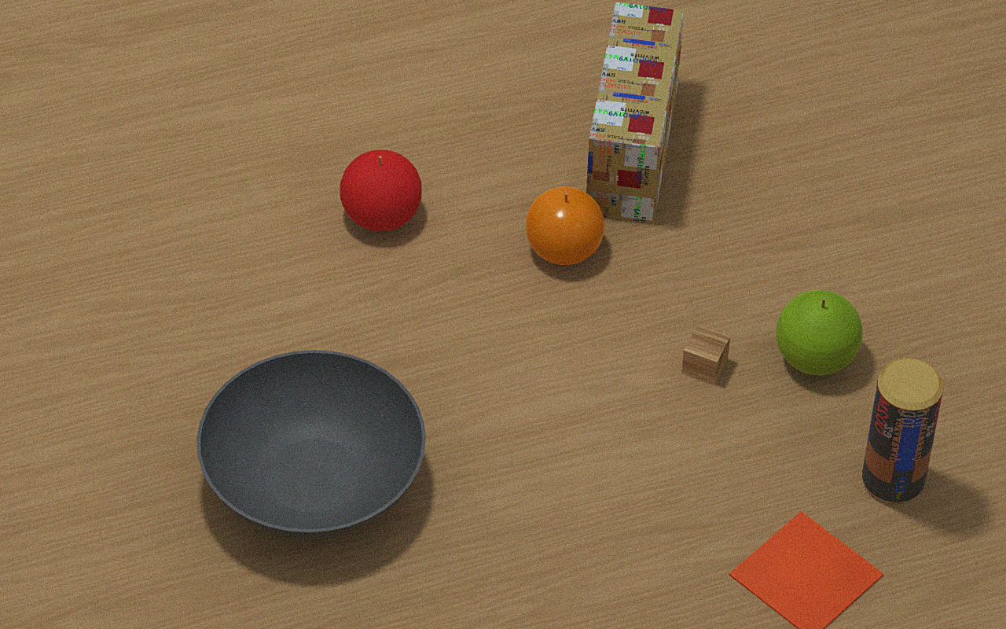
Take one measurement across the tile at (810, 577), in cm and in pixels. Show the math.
Actual size ~ 8.8 cm
Edge pixels: (765, 542), (847, 606)
Size in the image = sqrt((847 - 765)**2 + (606 - 542)**2) = 104 px
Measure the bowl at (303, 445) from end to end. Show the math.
Actual size ~ 18.8 cm
Edge pixels: (197, 452), (425, 437)
Size in the image = sqrt((425 - 197)**2 + (452 - 437)**2) = 228 px
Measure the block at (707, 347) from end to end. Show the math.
Actual size ~ 4.2 cm
Edge pixels: (697, 377), (713, 331)
Size in the image = sqrt((713 - 697)**2 + (377 - 331)**2) = 49 px
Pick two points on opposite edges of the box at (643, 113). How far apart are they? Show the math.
Actual size ~ 6.7 cm
Edge pixels: (596, 105), (671, 118)
Size in the image = sqrt((671 - 596)**2 + (118 - 105)**2) = 76 px
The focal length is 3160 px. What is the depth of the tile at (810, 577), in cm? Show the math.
Depth = focal length * actual size / size in the image = 3160 * 8.8 / 104 = 267.4 cm
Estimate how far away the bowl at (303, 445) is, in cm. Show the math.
Depth = focal length * actual size / size in the image = 3160 * 18.8 / 228 = 260.6 cm
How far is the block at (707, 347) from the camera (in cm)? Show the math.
Depth = focal length * actual size / size in the image = 3160 * 4.2 / 49 = 270.9 cm
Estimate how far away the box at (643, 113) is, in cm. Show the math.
Depth = focal length * actual size / size in the image = 3160 * 6.7 / 76 = 278.6 cm
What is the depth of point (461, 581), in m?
2.583
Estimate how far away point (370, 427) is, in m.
2.666
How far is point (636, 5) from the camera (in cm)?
286.5
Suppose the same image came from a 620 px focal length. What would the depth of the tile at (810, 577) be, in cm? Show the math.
Depth = focal length * actual size / size in the image = 620 * 8.8 / 104 = 52.5 cm
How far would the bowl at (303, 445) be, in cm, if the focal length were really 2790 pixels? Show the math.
Depth = focal length * actual size / size in the image = 2790 * 18.8 / 228 = 230.1 cm
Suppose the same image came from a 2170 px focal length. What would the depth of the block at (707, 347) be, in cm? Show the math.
Depth = focal length * actual size / size in the image = 2170 * 4.2 / 49 = 186.0 cm
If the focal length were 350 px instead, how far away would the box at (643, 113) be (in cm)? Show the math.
Depth = focal length * actual size / size in the image = 350 * 6.7 / 76 = 30.9 cm
